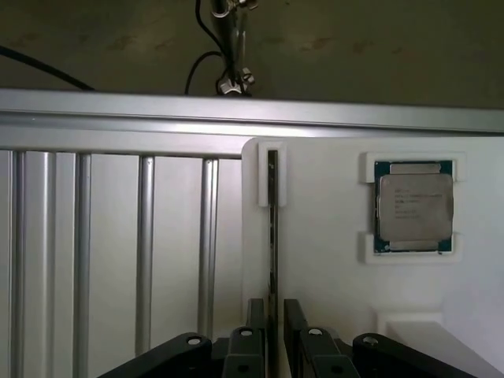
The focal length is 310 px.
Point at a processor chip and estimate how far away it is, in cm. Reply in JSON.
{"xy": [413, 190], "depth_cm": 17.2}
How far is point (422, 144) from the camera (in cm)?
18.4
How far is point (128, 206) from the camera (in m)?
0.194
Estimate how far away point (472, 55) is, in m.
1.064
